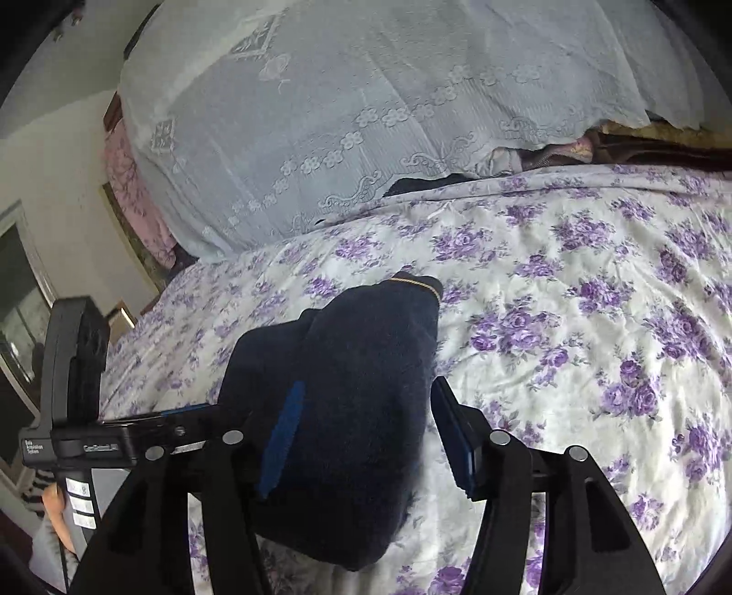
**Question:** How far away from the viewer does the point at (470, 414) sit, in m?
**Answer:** about 0.091 m

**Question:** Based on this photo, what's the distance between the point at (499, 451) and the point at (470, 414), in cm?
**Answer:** about 2.2 cm

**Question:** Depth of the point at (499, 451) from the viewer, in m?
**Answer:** about 0.070 m

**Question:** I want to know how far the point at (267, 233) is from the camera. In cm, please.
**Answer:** about 76.0 cm

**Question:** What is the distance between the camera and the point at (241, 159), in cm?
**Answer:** about 61.6 cm

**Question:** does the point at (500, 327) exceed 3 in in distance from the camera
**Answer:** yes

